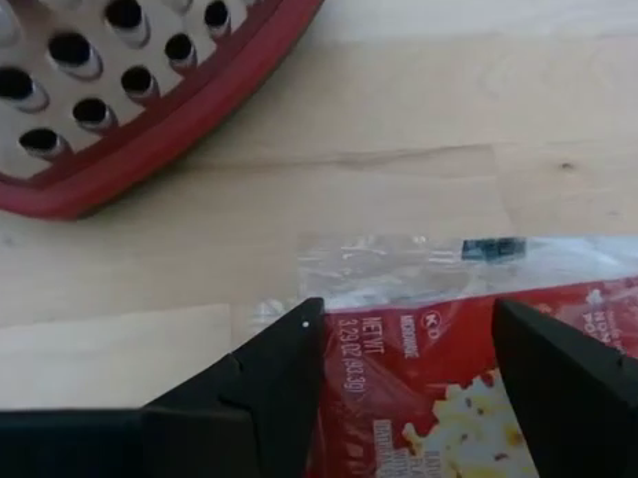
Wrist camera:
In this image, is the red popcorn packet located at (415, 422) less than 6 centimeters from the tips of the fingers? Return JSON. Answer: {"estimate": true}
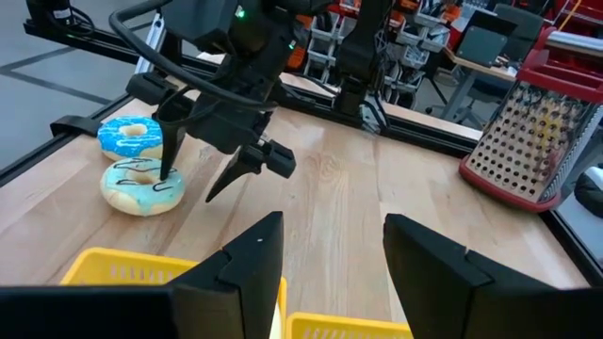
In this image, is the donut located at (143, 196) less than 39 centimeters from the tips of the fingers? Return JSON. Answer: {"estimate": true}
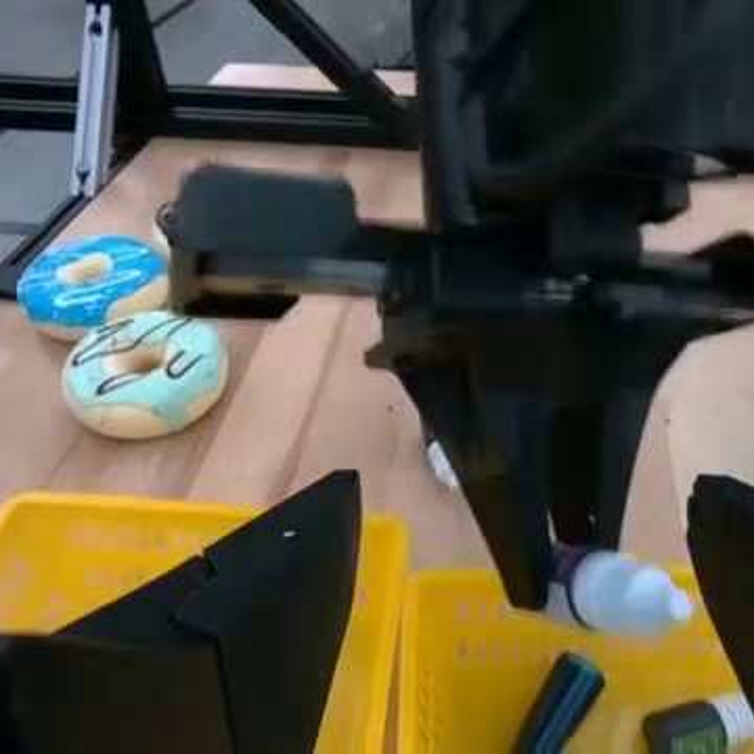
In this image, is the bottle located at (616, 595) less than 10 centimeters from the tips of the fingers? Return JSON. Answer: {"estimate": true}
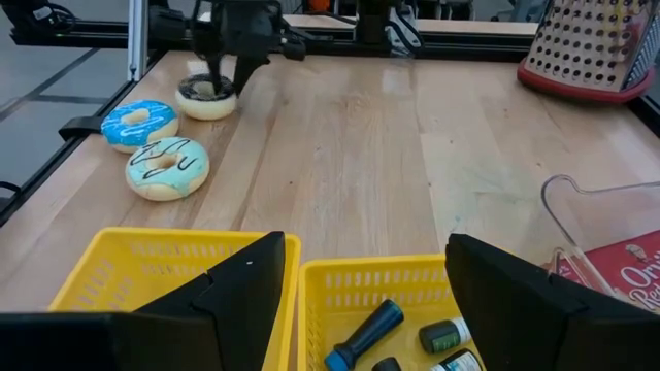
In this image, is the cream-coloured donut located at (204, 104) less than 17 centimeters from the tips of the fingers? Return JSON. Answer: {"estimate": false}
